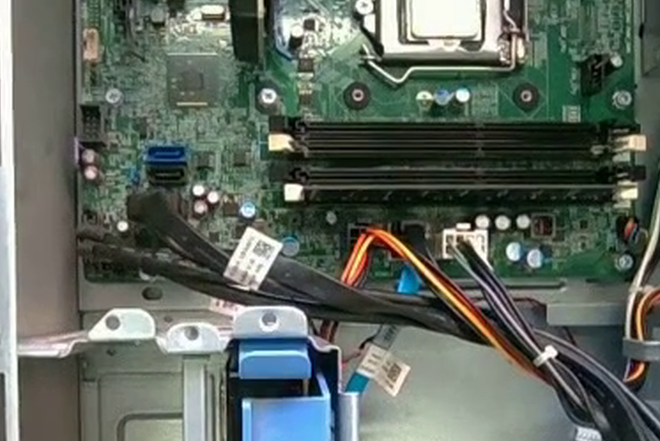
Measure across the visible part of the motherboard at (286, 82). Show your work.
Actual span ≈ 24.3 cm
Edges: (80, 82), (634, 82)
Span in the image = 634 - 80 = 554 px
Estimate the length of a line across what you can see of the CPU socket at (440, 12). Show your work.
Actual span ≈ 7.4 cm
Edges: (358, 14), (524, 10)
Span in the image = sqrt((524 - 358)^2 + (14 - 10)^2) = 166 px
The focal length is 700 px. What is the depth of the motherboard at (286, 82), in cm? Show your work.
Distance = focal length * actual span / span in the image = 700 * 24.3 / 554 = 30.7 cm
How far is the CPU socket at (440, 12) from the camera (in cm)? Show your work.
Distance = focal length * actual span / span in the image = 700 * 7.4 / 166 = 31.2 cm
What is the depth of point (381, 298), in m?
0.246
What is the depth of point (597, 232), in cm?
31.1
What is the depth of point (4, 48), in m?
0.150
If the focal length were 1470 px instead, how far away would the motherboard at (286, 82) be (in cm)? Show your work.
Distance = focal length * actual span / span in the image = 1470 * 24.3 / 554 = 64.5 cm
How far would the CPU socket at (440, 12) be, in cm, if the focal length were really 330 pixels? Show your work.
Distance = focal length * actual span / span in the image = 330 * 7.4 / 166 = 14.7 cm
